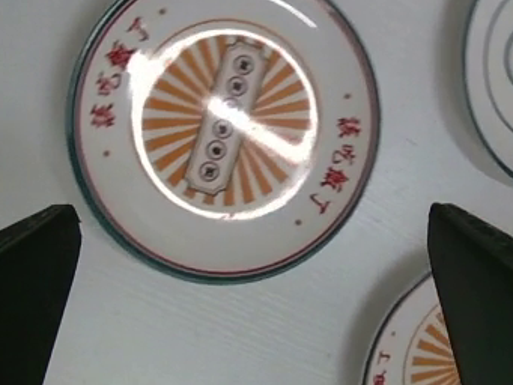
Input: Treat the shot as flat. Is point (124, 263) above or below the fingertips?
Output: below
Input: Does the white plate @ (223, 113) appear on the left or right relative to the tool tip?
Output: left
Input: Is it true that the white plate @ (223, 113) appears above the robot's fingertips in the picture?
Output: yes
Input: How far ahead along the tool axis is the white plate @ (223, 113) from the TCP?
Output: 0.15 m
